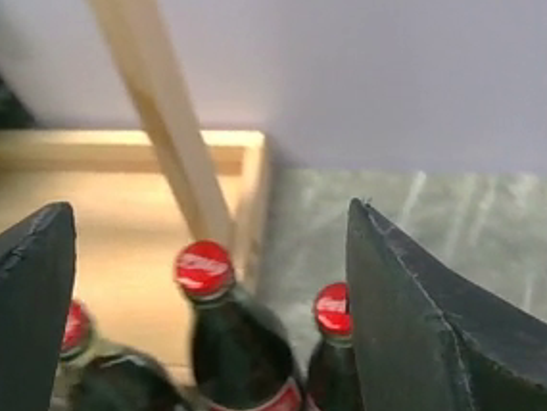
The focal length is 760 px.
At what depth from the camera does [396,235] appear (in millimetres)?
125

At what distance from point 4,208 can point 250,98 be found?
27.6cm

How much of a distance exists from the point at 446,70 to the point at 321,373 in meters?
0.288

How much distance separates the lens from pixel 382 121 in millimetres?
659

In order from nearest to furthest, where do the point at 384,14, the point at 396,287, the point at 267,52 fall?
the point at 396,287 → the point at 384,14 → the point at 267,52

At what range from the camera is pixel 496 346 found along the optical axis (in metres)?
0.081

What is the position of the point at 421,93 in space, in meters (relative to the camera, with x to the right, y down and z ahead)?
(0.122, -0.094, 0.626)

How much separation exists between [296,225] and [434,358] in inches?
23.94

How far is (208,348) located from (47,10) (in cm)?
34.7

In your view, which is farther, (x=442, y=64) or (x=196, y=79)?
(x=196, y=79)

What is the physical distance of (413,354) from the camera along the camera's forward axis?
9.3 centimetres

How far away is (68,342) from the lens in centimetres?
34.5

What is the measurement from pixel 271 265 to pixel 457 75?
226 mm

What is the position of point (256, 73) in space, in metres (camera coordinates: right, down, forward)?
(-0.015, -0.111, 0.632)

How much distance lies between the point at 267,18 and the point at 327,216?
19.8 centimetres

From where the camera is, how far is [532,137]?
65.2cm

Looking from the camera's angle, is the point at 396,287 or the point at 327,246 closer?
the point at 396,287

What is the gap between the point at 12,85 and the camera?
693 mm

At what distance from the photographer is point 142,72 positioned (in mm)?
421

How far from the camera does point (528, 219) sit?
2.176 ft

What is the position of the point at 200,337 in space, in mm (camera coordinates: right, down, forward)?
(-38, 67, 398)

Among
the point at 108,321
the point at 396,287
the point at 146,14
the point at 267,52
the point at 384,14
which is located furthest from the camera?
the point at 108,321

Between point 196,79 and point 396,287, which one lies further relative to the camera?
point 196,79
